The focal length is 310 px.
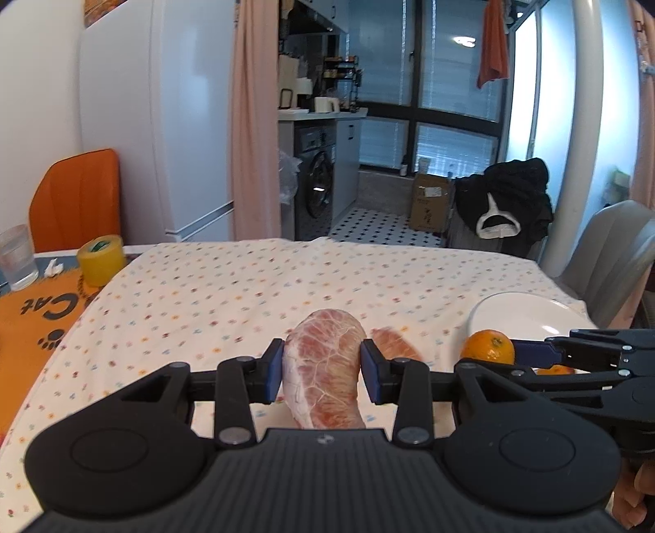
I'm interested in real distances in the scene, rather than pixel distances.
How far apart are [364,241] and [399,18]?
209.0cm

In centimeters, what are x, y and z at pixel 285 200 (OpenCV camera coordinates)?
(-19.5, -36.9, 147.8)

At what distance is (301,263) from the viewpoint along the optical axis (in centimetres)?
42.1

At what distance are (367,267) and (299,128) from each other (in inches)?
50.61

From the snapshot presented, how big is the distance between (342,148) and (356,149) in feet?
1.229

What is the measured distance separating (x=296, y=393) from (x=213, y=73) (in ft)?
3.511

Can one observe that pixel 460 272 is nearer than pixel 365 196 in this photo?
Yes

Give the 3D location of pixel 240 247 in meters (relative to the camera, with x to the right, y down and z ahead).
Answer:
(-0.135, -0.045, 0.477)

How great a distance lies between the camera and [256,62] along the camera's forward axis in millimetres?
928

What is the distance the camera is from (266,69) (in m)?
0.973

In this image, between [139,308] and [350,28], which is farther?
[350,28]

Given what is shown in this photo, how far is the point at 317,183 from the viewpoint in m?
1.823

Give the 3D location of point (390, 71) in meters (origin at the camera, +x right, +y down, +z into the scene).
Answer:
(0.581, -1.801, 2.236)

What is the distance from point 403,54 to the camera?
6.924ft

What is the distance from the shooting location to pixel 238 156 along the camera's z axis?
1057 millimetres

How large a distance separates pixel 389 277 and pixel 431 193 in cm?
210.1

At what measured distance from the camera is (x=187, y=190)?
0.886m

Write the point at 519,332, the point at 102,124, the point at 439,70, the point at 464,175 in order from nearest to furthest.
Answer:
the point at 519,332 → the point at 102,124 → the point at 439,70 → the point at 464,175

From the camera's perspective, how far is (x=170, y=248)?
0.464 metres

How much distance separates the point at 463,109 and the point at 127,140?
249.5 cm

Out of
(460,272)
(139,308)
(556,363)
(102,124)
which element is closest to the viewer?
(556,363)

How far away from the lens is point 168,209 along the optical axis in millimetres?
837

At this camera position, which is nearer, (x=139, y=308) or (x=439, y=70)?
(x=139, y=308)
